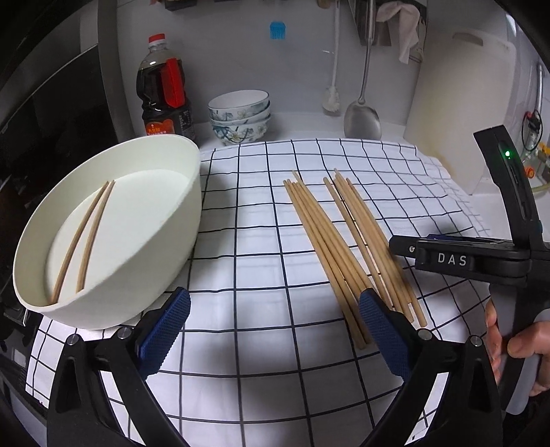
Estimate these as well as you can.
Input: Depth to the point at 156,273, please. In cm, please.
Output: 14.2
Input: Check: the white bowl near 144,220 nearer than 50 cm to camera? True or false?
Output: True
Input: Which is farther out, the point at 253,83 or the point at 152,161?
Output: point at 253,83
